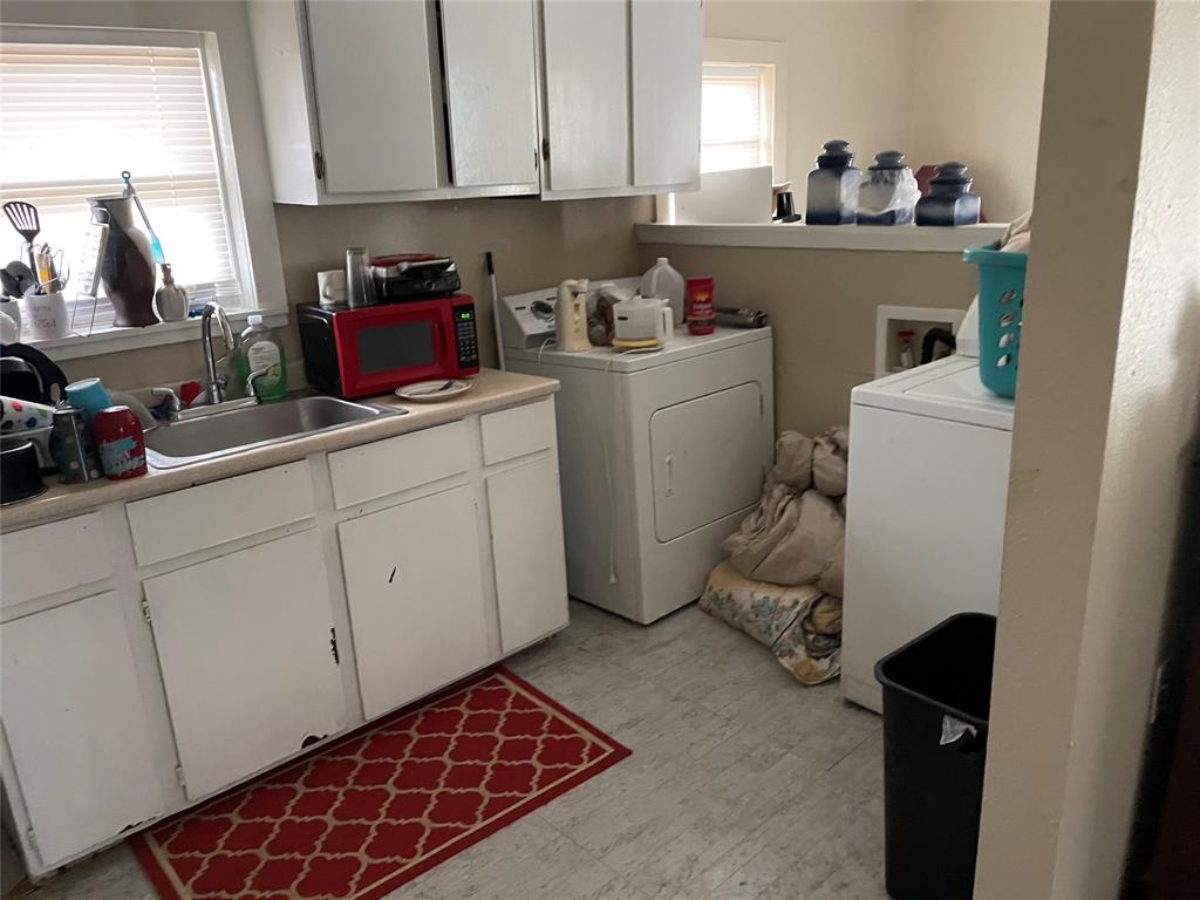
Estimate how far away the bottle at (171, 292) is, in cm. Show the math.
Edges: (167, 262), (167, 322)
Actual span ≈ 16.7 cm
Apparent span = 322 − 262 = 60 px
Focal length ≈ 900 px
Distance = focal length × actual span ÷ apparent span = 900 × 16.7 ÷ 60 = 250.5 cm
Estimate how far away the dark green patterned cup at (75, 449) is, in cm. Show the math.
Edges: (64, 405), (82, 483)
Actual span ≈ 17.8 cm
Apparent span = √((82 − 64)² + (483 − 405)²) = 80 px
Distance = focal length × actual span ÷ apparent span = 900 × 17.8 ÷ 80 = 200.2 cm
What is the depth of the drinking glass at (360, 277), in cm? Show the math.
Edges: (357, 247), (362, 307)
Actual span ≈ 18.1 cm
Apparent span = √((362 − 357)² + (307 − 247)²) = 60 px
Distance = focal length × actual span ÷ apparent span = 900 × 18.1 ÷ 60 = 271.5 cm
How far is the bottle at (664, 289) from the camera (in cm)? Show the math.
Edges: (639, 280), (683, 320)
Actual span ≈ 23.4 cm
Apparent span = √((683 − 639)² + (320 − 280)²) = 59 px
Distance = focal length × actual span ÷ apparent span = 900 × 23.4 ÷ 59 = 356.9 cm
